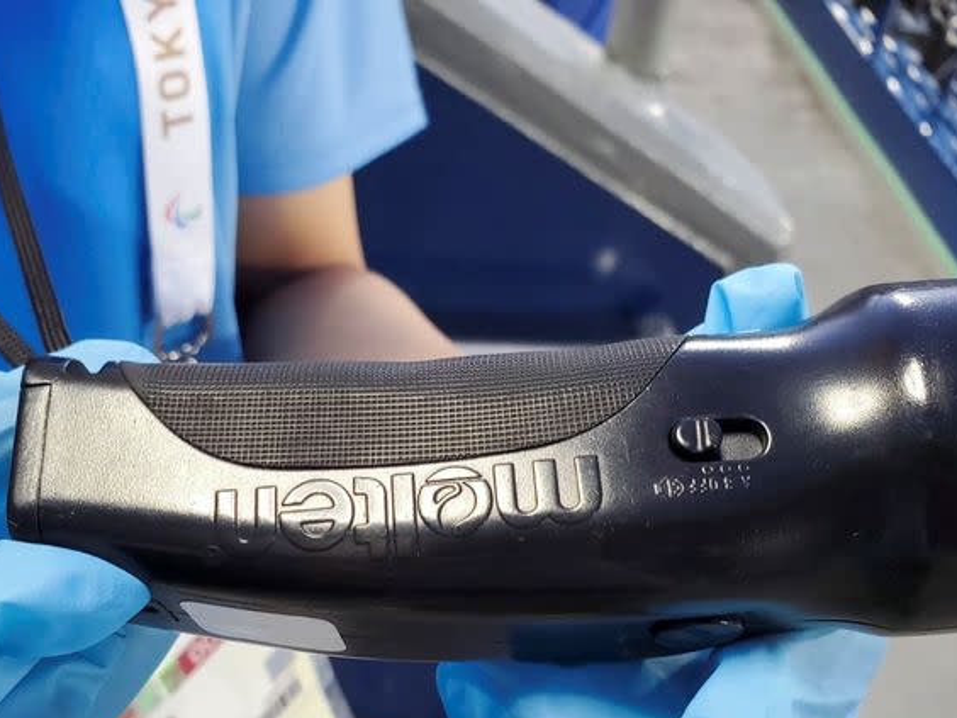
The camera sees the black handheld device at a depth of 25.6 cm.
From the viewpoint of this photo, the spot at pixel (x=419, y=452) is 26.1 cm away.
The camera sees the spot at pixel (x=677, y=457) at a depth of 25.6 cm.
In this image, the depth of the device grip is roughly 26.5 cm.
